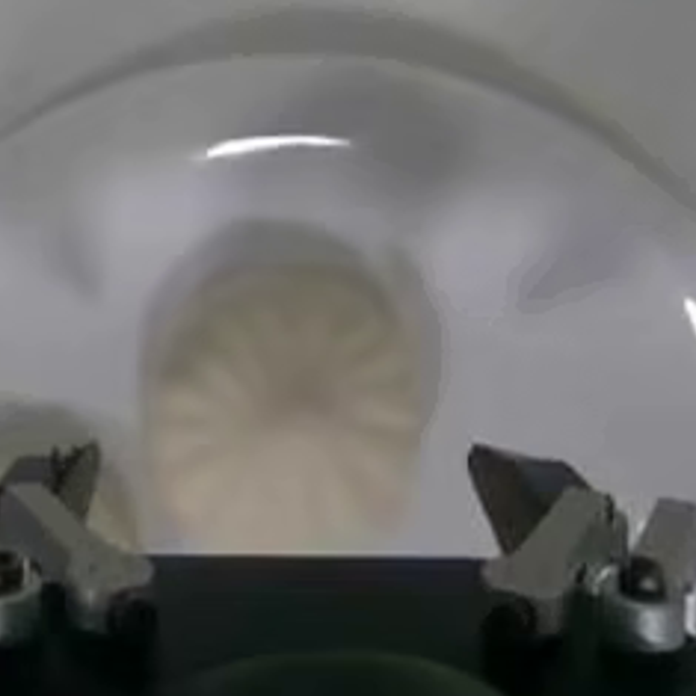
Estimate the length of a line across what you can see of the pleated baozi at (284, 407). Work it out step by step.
True span: about 8.3 cm
Opposite edges: (146, 407), (427, 407)
Span in the image = 427 - 146 = 281 px
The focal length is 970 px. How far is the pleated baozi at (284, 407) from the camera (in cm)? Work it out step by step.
Distance = focal length * true span / span in the image = 970 * 8.3 / 281 = 28.7 cm
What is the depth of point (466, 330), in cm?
28.8
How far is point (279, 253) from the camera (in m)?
0.287
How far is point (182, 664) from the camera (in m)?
0.139
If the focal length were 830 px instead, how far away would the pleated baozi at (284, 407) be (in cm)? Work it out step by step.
Distance = focal length * true span / span in the image = 830 * 8.3 / 281 = 24.5 cm
